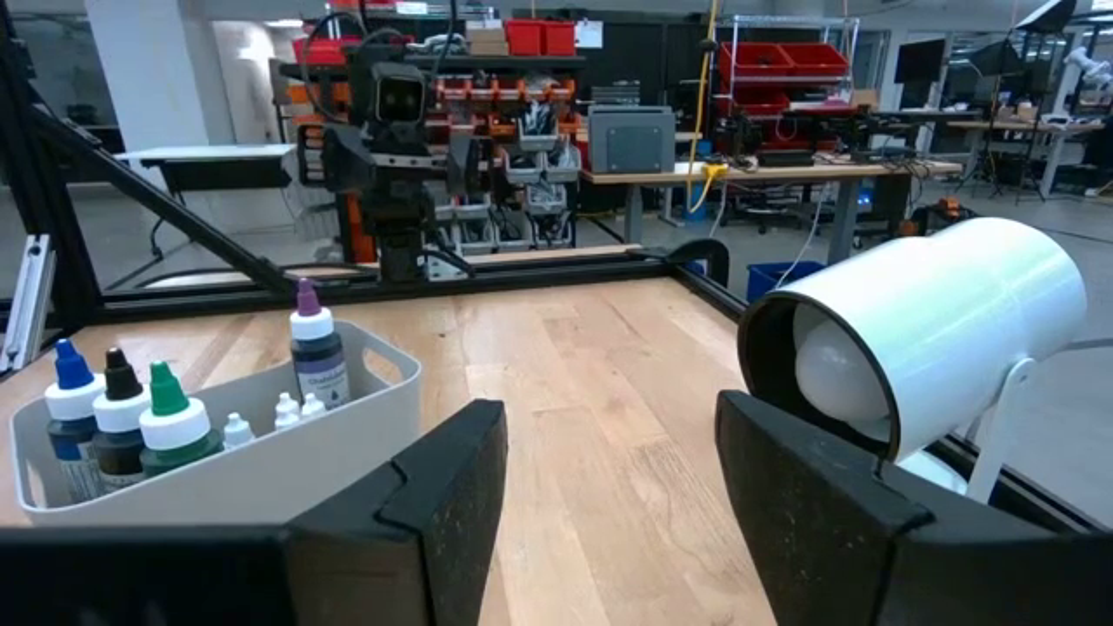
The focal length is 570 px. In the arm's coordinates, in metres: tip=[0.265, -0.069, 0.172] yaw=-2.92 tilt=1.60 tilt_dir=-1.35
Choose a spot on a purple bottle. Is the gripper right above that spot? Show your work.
Purple bottle: pixel (315, 348)
Where the gripper would land: below the picture
Gap right in the picture ≈ -0.170 m
Gap up in the picture ≈ 0.236 m
Picture right, in the arm's axes = (cos(yaw), sin(yaw)) = (cos(-2.92), sin(-2.92)) = (-0.976, -0.220)
Picture up, in the arm's axes = (-sin(yaw), cos(yaw)) = (0.220, -0.976)
Move = gap right × picture right + gap up × picture up = -0.170 × (-0.976, -0.220) + 0.236 × (0.220, -0.976) = (0.218, -0.193) m
Target = tip + move = (0.265, -0.069) + (0.218, -0.193) = (0.483, -0.262) m
Length of the move = √(0.218² + (-0.193)²) = 0.291 m
Lined up (within 0.02 m)? 0.291 ≥ 0.02, so no
